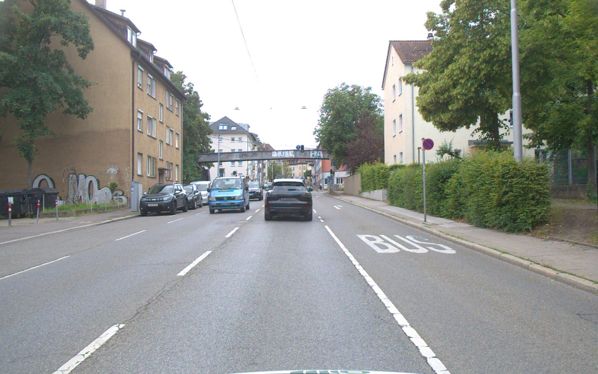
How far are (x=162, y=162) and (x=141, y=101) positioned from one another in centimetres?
652

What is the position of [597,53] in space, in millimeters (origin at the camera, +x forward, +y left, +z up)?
(11755, -6873, 2899)

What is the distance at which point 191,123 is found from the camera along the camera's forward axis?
58.8 m

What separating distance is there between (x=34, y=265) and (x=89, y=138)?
24.4m

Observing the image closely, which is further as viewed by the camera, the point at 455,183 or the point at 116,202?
the point at 116,202

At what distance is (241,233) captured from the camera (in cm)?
1547

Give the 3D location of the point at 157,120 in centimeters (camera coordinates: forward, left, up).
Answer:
(3869, 1130, 467)

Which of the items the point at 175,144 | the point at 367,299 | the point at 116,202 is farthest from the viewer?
the point at 175,144

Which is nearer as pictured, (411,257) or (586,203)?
(411,257)

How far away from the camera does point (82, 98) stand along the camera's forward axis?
29.3 metres

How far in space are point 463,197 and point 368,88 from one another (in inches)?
1662

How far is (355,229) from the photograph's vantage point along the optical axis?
17.0 metres

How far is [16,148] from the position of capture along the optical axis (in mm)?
27633

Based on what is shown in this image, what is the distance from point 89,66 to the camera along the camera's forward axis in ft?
106

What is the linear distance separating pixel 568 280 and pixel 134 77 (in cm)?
3048

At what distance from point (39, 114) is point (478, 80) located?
2665 centimetres

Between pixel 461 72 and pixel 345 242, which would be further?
pixel 461 72

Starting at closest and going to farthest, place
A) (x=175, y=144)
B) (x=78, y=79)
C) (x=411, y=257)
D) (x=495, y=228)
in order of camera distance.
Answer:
1. (x=411, y=257)
2. (x=495, y=228)
3. (x=78, y=79)
4. (x=175, y=144)

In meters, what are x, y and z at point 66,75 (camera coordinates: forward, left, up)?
(28.93, 13.66, 5.95)

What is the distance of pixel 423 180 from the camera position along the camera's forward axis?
22455mm

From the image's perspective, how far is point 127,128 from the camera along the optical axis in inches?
1276

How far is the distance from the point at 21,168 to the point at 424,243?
2861 cm

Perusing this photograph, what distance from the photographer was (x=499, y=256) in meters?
10.7
